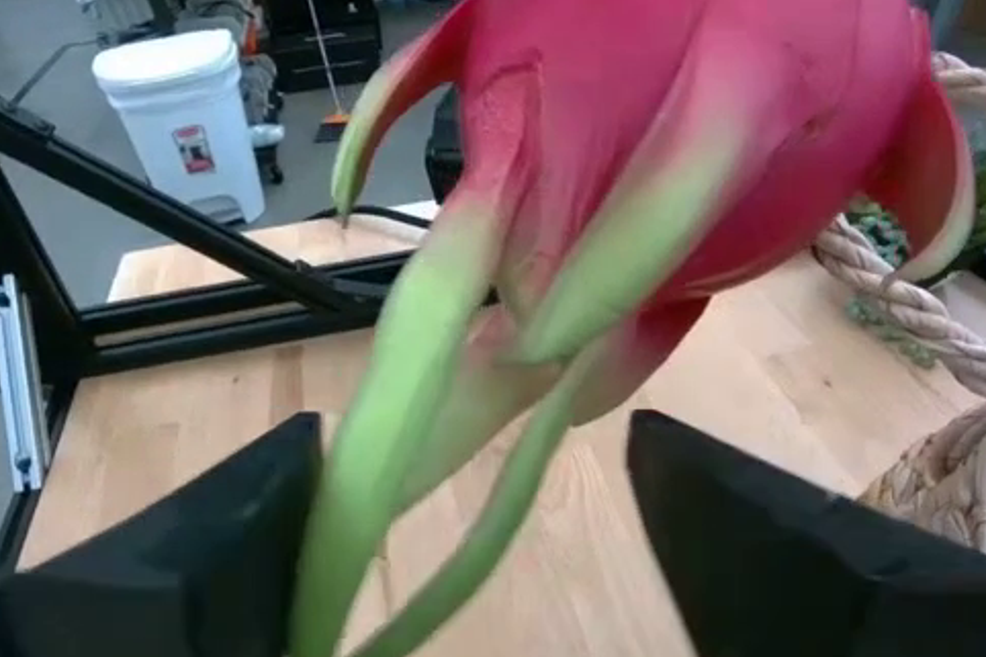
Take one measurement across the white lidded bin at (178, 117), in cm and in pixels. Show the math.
Actual size ≈ 35.5 cm
Edges: (132, 142), (247, 122)
Size in the image = sqrt((247 - 132)^2 + (142 - 122)^2) = 117 px
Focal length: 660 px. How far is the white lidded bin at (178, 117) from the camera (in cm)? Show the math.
Depth = focal length * actual size / size in the image = 660 * 35.5 / 117 = 200.3 cm
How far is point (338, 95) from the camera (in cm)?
312.1
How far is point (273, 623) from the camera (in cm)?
8.1
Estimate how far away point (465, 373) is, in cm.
9.8
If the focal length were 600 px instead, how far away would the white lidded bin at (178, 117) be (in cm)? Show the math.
Depth = focal length * actual size / size in the image = 600 * 35.5 / 117 = 182.1 cm
